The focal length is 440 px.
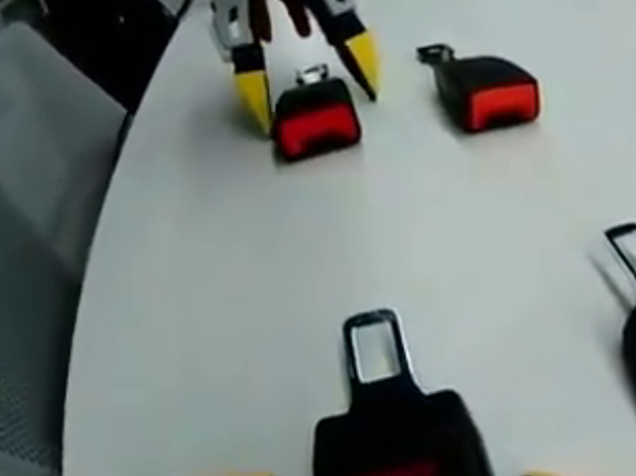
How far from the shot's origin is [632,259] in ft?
0.479

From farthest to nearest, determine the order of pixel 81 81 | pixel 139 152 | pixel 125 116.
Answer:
pixel 125 116
pixel 81 81
pixel 139 152

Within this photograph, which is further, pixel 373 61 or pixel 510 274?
pixel 373 61

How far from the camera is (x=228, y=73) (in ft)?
1.464

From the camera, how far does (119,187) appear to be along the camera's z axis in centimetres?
32.4

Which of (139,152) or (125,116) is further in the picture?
(125,116)

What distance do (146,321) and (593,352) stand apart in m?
0.200

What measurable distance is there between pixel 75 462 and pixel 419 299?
0.171 m

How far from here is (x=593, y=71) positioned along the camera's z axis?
0.279 m

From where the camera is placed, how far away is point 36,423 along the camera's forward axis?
0.187m

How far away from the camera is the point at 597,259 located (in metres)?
0.158

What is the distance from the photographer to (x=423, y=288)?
0.569 feet

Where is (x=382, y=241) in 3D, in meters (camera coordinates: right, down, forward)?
(0.029, 0.001, 0.200)

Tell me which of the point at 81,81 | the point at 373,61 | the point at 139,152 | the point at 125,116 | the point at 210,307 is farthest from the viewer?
the point at 125,116

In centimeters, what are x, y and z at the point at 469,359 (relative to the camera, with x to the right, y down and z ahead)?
(5.3, 4.3, 14.5)

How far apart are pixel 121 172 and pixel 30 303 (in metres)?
0.144

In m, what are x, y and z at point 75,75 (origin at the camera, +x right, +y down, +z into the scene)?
(-0.270, -0.182, 0.405)

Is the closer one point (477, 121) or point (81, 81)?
point (477, 121)

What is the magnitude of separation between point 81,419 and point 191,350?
6.8 centimetres

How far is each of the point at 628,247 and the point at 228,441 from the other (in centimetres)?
18.0

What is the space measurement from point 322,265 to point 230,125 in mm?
190

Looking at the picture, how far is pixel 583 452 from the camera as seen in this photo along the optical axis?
10.7 centimetres

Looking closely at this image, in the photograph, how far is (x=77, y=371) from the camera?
196 mm
